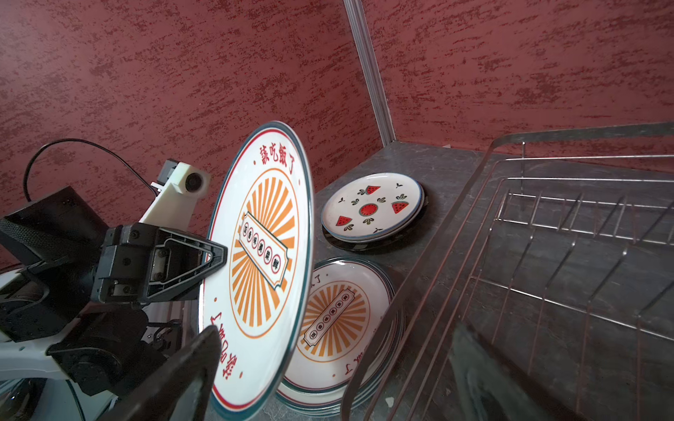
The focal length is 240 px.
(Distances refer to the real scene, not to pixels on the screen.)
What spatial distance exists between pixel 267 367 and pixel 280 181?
106 mm

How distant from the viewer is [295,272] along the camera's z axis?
0.414ft

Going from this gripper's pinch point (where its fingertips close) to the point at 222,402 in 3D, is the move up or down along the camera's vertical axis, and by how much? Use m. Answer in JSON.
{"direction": "down", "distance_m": 0.062}

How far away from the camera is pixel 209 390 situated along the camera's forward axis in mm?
89

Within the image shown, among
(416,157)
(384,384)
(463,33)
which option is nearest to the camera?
(384,384)

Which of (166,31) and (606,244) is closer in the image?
(606,244)

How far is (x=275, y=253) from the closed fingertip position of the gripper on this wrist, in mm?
74

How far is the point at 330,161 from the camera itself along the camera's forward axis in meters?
0.774

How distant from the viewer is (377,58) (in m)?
0.712

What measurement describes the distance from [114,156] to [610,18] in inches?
34.92

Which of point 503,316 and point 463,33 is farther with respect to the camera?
point 463,33

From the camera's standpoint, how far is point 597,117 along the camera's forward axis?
379 millimetres

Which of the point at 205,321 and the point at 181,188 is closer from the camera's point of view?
the point at 205,321

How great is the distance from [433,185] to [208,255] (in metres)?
0.458

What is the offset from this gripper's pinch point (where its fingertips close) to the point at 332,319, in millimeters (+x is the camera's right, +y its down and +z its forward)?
(0, 97, 231)

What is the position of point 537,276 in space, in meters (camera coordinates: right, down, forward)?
(0.250, 0.082, 0.288)

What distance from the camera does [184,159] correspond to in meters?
0.584

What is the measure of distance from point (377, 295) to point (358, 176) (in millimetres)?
417

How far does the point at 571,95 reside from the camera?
0.391 m

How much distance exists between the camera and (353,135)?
789mm

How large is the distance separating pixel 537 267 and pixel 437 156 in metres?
0.365

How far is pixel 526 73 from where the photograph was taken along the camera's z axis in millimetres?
425

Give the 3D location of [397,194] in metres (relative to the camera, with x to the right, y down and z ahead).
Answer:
(0.135, -0.019, 0.490)

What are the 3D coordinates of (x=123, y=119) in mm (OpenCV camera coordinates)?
(-453, -172, 511)

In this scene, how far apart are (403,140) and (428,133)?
119 mm

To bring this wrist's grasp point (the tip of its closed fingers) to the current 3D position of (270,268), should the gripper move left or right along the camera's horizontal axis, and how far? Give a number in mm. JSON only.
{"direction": "left", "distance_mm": 41}

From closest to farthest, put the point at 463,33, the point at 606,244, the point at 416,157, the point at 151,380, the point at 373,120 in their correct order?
1. the point at 151,380
2. the point at 606,244
3. the point at 463,33
4. the point at 416,157
5. the point at 373,120
